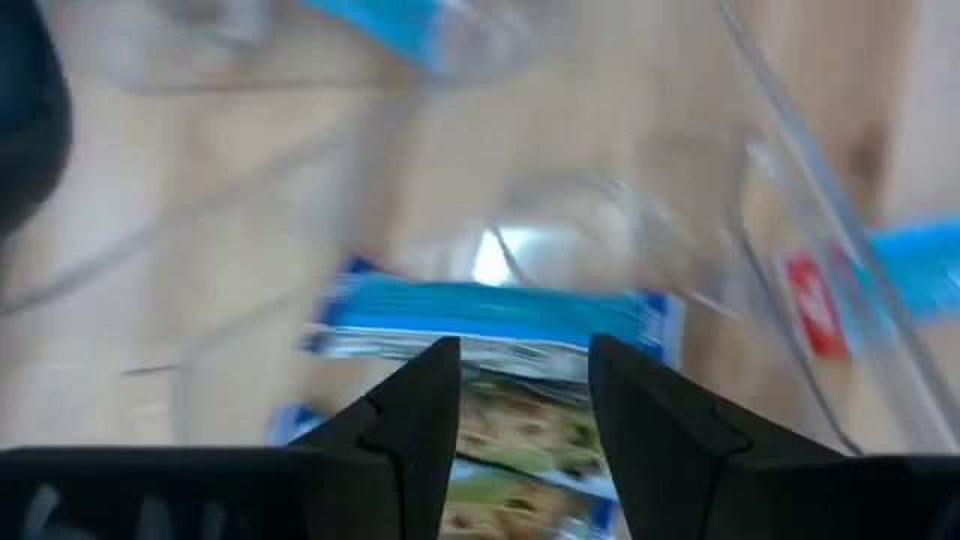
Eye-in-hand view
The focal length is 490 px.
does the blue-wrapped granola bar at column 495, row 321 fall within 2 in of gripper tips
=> No.
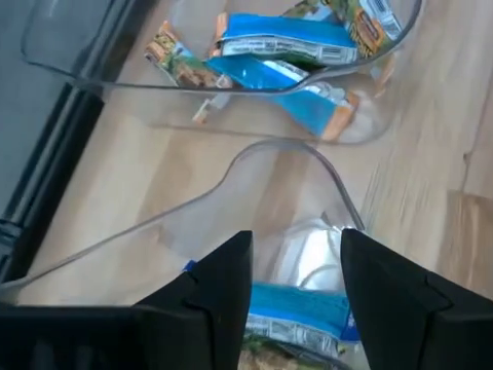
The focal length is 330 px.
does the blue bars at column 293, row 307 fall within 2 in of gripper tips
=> No.
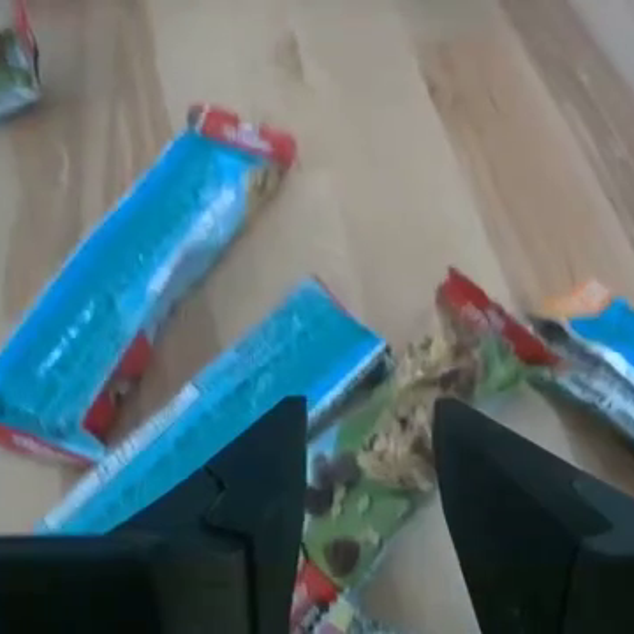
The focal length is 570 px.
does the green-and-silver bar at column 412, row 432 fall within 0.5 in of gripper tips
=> No.
